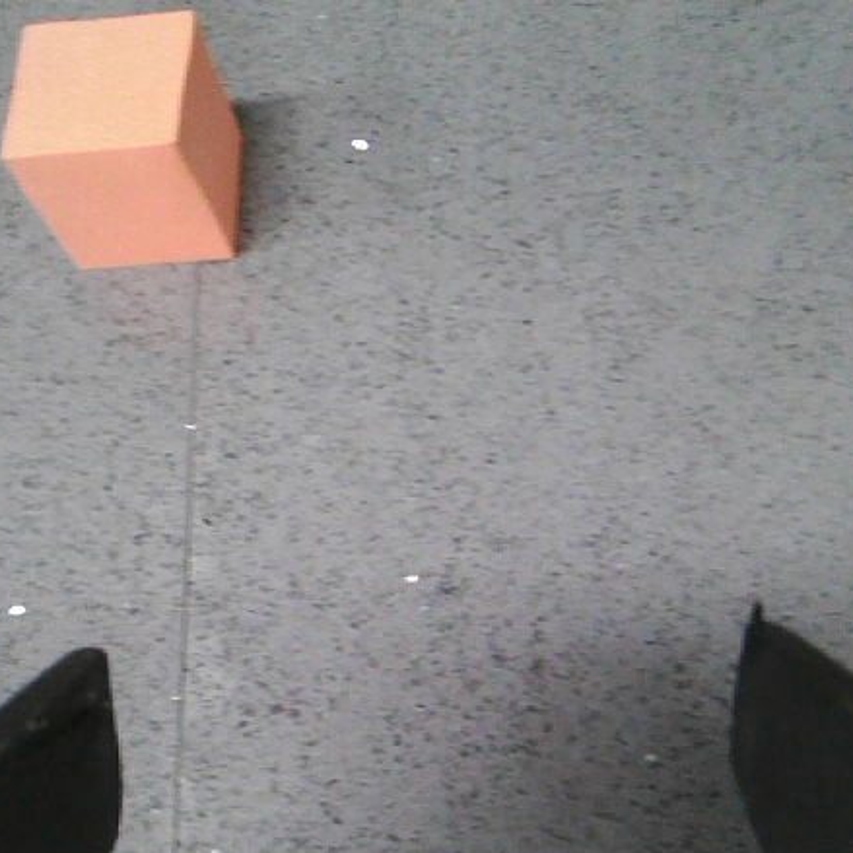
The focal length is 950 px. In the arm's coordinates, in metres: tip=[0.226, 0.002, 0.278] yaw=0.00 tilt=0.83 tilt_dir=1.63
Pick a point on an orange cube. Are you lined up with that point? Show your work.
Orange cube: at (123, 135)
Spot straight below the gripper: (475, 834)
Offset right in the picture ≈ -0.102 m
Offset up in the picture ≈ 0.208 m
Picture right, in the arm's axes = (cos(yaw), sin(yaw)) = (cos(0.00), sin(0.00)) = (1.000, 0.000)
Picture up, in the arm's axes = (-sin(yaw), cos(yaw)) = (0.000, 1.000)
Move = offset right × picture right + offset up × picture up = -0.102 × (1.000, 0.000) + 0.208 × (0.000, 1.000) = (-0.102, 0.208) m
Goal = tip + move = (0.226, 0.002) + (-0.102, 0.208) = (0.124, 0.210) m
Length of the move = √((-0.102)² + 0.208²) = 0.232 m
Lined up (within 0.02 m)? 0.232 ≥ 0.02, so no
